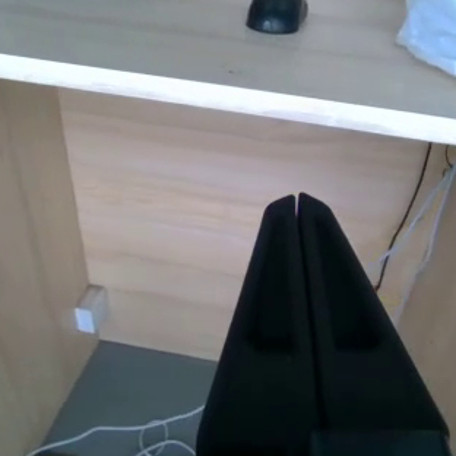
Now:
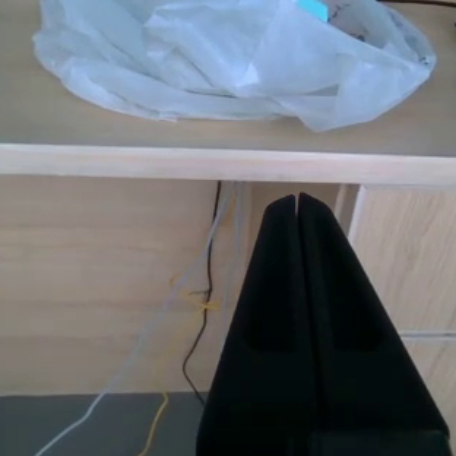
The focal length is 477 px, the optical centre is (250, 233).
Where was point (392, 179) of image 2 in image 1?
out of view
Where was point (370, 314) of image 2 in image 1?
on the gripper
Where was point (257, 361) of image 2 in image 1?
on the gripper
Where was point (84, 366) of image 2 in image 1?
hidden
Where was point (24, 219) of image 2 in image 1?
[234, 194]
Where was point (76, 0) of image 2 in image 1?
out of view
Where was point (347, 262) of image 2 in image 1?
on the gripper
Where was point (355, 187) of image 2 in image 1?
out of view
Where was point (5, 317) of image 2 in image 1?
[189, 280]
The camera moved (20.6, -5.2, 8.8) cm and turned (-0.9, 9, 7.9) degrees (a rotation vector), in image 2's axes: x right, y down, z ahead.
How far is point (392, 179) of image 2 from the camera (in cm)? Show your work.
Same point in image 1: out of view, so can't triangulate
Depth by eye ≈ 27.6 cm
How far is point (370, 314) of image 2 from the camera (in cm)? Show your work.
Same point in image 1: it moves with the camera, so can't triangulate
Depth by eye ≈ 8.0 cm
